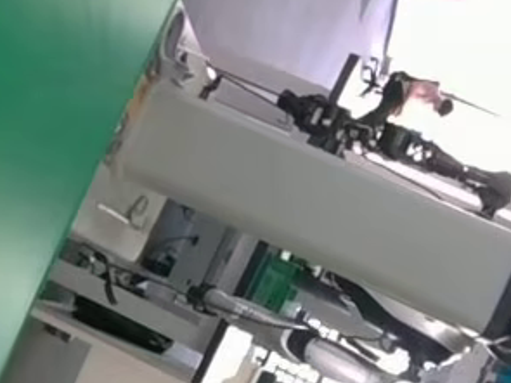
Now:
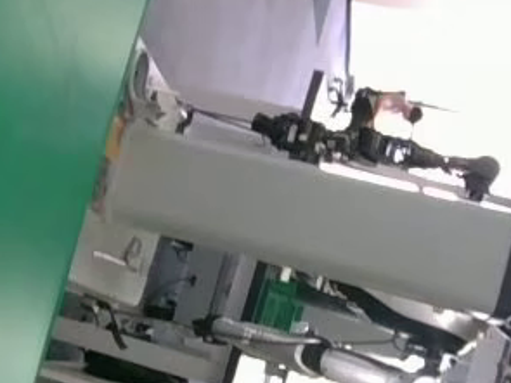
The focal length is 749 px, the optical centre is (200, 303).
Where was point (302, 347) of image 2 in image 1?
[289, 332]
